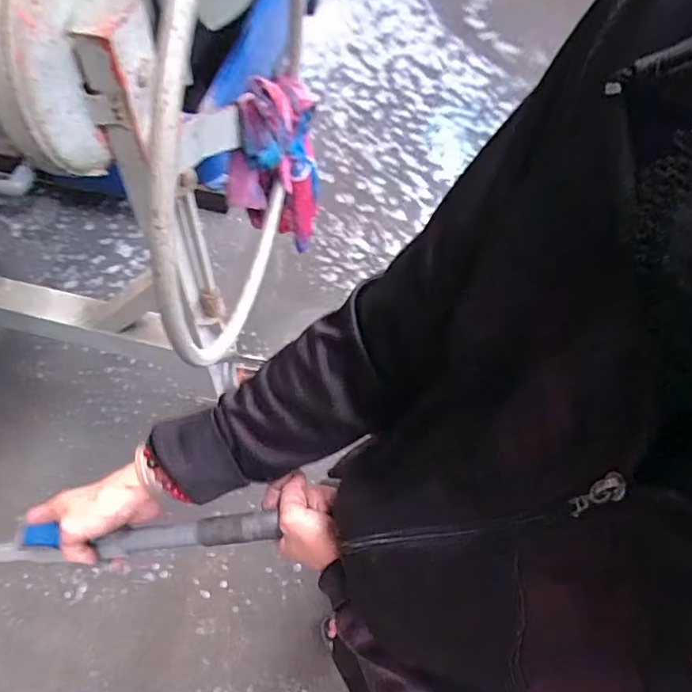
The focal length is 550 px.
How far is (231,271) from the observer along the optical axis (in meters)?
1.952

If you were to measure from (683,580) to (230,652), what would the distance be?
49.56 inches

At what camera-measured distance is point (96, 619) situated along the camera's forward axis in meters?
1.185

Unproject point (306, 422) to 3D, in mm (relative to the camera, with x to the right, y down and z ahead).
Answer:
(-32, 60, 404)

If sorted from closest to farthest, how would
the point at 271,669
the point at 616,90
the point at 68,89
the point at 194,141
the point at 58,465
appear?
the point at 616,90 < the point at 68,89 < the point at 194,141 < the point at 271,669 < the point at 58,465

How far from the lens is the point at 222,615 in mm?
1215

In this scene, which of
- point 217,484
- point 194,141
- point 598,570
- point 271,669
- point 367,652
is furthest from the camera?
point 271,669

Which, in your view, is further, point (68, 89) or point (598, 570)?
point (68, 89)

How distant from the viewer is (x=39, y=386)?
60.83 inches

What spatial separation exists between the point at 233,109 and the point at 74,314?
2.073 ft

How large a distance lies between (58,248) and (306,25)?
5.069 ft

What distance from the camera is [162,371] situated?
1.556 m

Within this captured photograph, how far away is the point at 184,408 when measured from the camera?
1.581m

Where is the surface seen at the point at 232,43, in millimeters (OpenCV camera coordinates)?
(-415, -1021, 2048)

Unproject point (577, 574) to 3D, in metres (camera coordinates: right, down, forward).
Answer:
(0.086, 0.088, 0.207)

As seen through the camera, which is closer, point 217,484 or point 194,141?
point 217,484

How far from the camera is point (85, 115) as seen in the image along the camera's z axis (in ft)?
2.417

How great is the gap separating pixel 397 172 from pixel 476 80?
0.664 meters

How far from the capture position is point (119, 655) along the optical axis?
1155 millimetres

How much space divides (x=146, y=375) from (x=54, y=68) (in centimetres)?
102.4

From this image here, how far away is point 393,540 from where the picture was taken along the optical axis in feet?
0.922

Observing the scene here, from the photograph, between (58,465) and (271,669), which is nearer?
(271,669)

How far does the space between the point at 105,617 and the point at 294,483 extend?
3.477 feet
